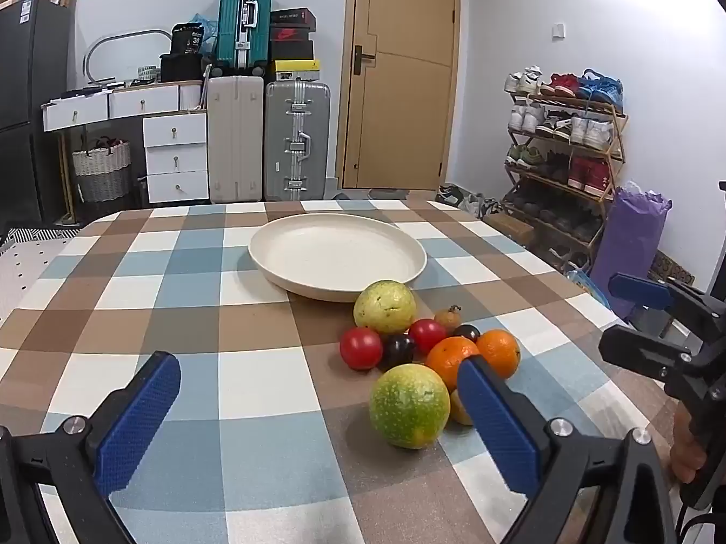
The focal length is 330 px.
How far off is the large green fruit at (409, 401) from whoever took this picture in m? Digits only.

0.158

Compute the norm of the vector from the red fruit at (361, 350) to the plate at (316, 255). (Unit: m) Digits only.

0.186

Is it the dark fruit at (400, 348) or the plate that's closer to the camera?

dark fruit

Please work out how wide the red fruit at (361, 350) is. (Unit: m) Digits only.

0.031

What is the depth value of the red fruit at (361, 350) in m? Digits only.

0.226

